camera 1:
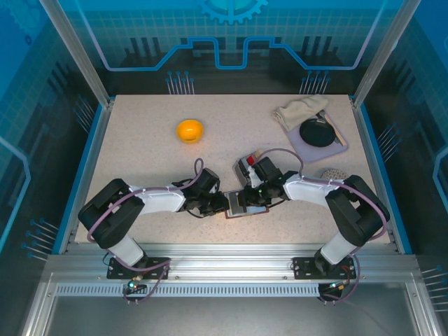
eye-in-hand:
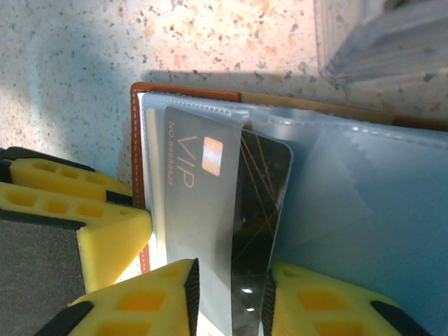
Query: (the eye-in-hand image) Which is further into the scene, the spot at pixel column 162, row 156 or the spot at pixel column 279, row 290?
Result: The spot at pixel column 162, row 156, it's more distant.
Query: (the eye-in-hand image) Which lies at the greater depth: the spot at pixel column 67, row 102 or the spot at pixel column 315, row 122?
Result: The spot at pixel column 67, row 102 is further.
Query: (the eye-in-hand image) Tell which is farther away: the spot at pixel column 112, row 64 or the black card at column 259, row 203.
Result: The spot at pixel column 112, row 64 is farther.
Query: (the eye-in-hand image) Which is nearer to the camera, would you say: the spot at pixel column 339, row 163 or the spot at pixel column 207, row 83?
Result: That's the spot at pixel column 339, row 163.
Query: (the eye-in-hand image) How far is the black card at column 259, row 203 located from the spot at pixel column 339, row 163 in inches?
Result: It comes to 1.0 in.
